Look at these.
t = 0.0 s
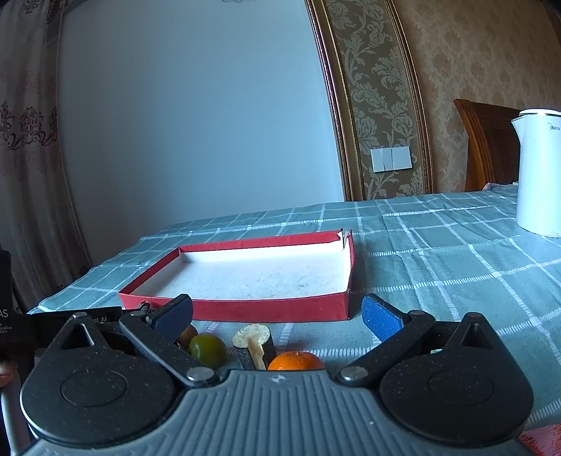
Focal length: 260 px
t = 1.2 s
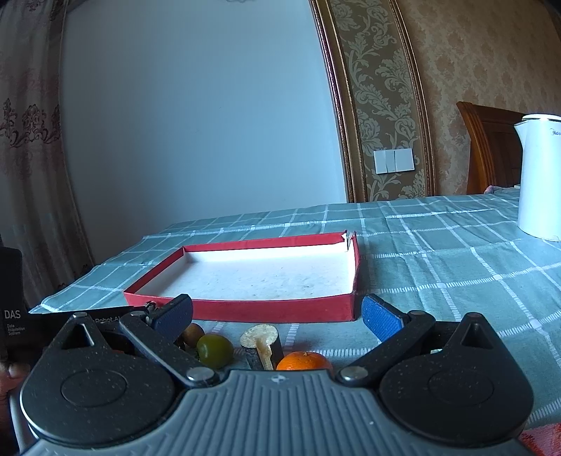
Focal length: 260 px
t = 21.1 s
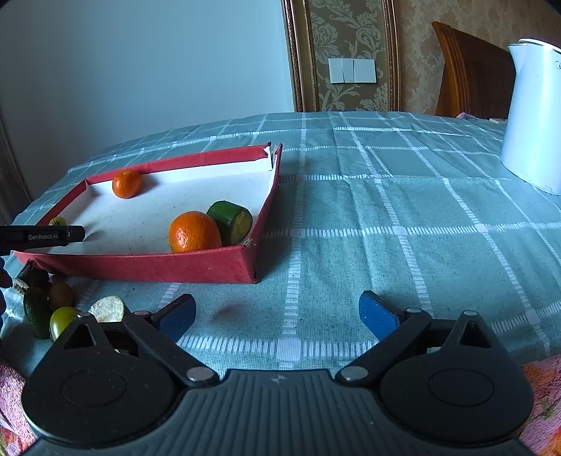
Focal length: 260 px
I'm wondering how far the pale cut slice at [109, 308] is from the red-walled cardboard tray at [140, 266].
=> 49 mm
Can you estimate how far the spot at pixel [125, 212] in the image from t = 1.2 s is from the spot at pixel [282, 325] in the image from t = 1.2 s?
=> ~1046 mm
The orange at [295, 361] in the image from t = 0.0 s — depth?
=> Depth: 173 mm.
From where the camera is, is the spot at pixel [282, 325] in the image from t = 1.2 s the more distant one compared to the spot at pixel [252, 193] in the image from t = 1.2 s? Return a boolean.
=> False
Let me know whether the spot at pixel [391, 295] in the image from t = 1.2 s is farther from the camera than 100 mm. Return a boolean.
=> True
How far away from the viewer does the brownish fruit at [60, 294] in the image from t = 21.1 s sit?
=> Close to 162 mm.
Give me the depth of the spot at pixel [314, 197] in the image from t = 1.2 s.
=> I'd estimate 1030 mm.
